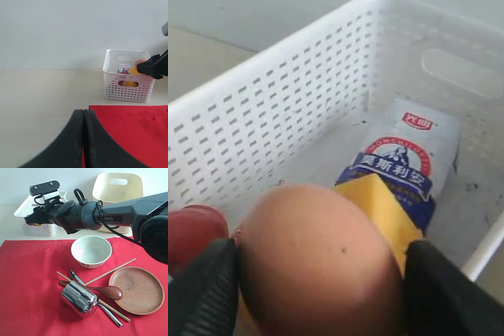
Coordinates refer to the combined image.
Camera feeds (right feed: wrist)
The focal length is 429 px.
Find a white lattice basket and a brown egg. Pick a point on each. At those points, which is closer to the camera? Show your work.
White lattice basket: pixel (303, 82), depth ≈ 25.8 cm
Brown egg: pixel (320, 265), depth ≈ 9.9 cm
Depths: 9.9 < 25.8
Answer: brown egg
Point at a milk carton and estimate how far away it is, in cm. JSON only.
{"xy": [413, 157], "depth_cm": 22.6}
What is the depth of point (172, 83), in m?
0.35
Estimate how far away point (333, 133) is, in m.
0.30
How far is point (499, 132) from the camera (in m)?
0.27
